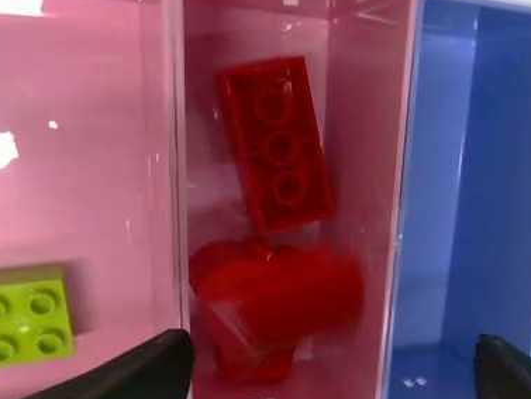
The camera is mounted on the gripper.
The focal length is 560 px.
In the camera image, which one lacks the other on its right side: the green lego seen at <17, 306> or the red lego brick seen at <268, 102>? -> the red lego brick
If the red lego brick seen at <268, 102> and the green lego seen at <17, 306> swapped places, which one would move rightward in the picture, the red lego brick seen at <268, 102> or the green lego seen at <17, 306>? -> the green lego
